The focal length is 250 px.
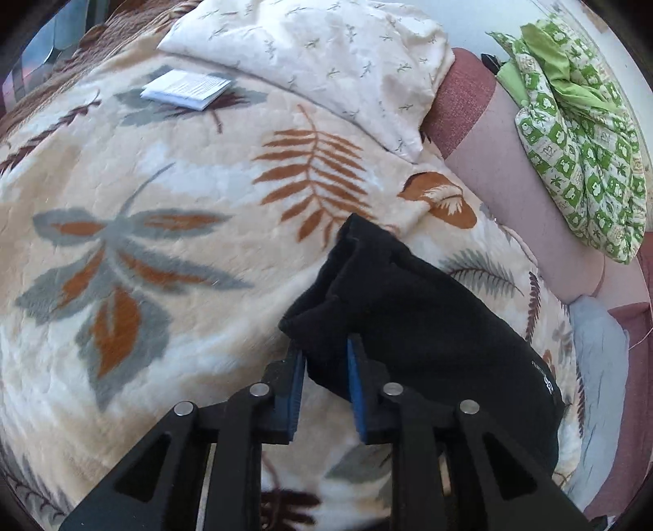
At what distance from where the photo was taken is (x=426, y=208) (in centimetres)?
24.2

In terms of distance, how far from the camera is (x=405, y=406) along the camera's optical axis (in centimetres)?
6.6

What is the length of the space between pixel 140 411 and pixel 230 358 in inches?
2.00

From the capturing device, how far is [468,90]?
11.07 inches

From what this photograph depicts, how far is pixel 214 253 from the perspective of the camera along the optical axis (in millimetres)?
136

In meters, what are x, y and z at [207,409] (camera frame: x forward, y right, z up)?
(0.067, -0.038, -0.044)

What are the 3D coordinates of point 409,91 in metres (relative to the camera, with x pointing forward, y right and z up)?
(0.236, 0.104, 0.226)

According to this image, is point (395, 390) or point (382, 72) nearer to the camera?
point (395, 390)

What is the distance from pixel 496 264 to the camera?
304mm

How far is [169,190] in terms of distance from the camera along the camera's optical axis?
0.137 metres

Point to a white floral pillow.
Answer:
(326, 53)

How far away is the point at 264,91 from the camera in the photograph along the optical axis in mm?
216

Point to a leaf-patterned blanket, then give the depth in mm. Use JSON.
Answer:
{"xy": [163, 229], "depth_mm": 126}

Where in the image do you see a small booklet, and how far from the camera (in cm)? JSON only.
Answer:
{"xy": [187, 88], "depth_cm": 16.7}

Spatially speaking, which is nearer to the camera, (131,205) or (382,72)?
(131,205)

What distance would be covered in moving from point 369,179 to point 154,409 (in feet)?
0.812

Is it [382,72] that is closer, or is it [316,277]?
[316,277]

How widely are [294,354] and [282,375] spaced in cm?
1.6

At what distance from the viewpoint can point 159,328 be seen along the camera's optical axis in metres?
0.105

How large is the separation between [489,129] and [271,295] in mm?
429

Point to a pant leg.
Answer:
[367,286]
